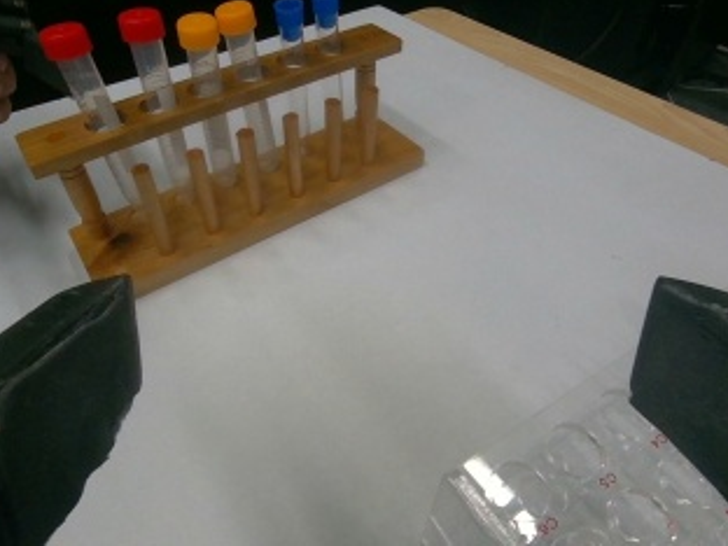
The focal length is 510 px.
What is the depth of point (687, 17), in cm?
135.9
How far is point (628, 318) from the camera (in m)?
0.278
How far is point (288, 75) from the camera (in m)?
0.303
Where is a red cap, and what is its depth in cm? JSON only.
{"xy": [64, 38], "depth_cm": 23.9}
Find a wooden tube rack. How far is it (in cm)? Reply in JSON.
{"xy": [152, 241], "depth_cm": 30.9}
